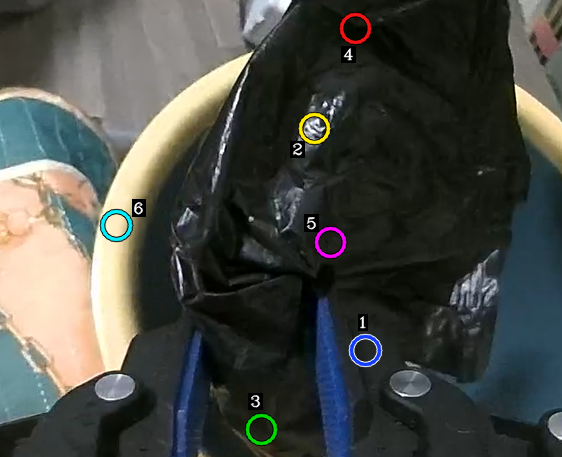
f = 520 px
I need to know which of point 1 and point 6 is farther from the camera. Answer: Point 6.
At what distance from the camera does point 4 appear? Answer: 11.3 cm.
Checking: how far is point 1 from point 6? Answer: 13.5 cm.
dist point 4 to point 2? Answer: 2.6 cm.
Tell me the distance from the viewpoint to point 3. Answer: 11.3 cm.
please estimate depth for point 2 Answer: 11.2 cm.
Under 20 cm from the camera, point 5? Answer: Yes.
